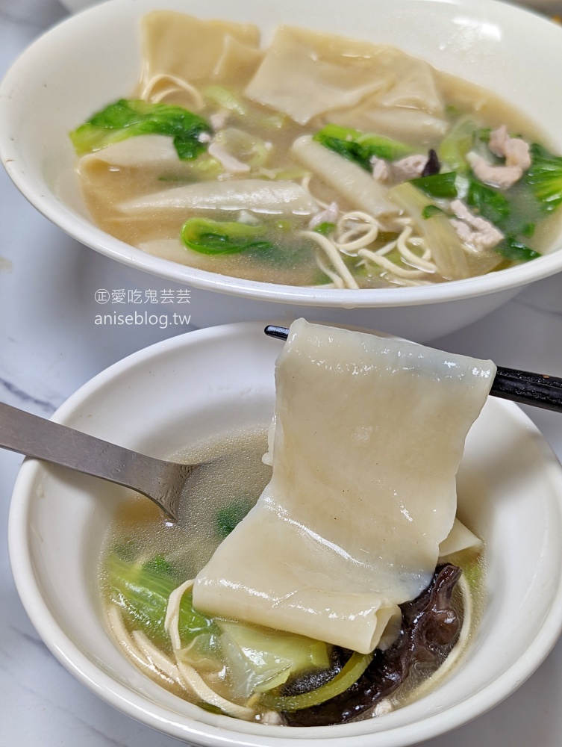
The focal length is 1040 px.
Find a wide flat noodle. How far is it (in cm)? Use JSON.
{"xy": [350, 485], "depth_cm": 27.3}
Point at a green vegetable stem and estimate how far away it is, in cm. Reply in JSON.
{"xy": [152, 599], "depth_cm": 26.8}
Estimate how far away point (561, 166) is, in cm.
38.8
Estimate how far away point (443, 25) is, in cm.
43.8
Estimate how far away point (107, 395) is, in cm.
29.0
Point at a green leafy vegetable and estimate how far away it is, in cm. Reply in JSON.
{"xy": [142, 124], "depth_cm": 39.9}
